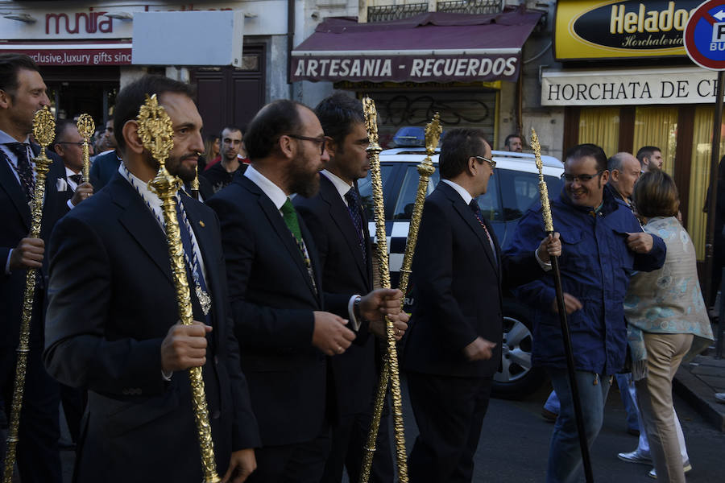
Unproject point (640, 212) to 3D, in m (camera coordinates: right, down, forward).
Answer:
(1.62, -0.17, 4.79)

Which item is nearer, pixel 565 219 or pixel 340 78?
pixel 565 219

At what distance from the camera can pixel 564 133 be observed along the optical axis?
1323 cm

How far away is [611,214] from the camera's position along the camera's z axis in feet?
14.0

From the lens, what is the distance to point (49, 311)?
7.18 feet

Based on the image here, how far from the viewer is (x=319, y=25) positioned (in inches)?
574

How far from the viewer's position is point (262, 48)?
15.3 metres

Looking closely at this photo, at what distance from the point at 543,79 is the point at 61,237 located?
11653 millimetres

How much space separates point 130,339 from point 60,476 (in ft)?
7.12

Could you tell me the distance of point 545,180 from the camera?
6.51 m

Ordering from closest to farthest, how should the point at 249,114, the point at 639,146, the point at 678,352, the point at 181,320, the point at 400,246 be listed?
1. the point at 181,320
2. the point at 678,352
3. the point at 400,246
4. the point at 639,146
5. the point at 249,114

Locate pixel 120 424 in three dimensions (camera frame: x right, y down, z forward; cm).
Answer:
(-64, 49, 218)

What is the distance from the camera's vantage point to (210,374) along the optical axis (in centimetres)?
237

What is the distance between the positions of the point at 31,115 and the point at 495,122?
1048 centimetres

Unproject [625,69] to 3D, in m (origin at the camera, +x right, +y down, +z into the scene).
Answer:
(4.01, -2.62, 12.52)

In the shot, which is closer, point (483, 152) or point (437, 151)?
point (483, 152)

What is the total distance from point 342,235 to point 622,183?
12.1 ft

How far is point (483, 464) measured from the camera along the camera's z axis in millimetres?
5113

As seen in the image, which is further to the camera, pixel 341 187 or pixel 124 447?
pixel 341 187

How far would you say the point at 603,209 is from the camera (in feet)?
14.0

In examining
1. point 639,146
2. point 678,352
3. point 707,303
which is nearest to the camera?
point 678,352

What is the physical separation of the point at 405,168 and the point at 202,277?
482 centimetres

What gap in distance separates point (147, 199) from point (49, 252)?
0.30 metres
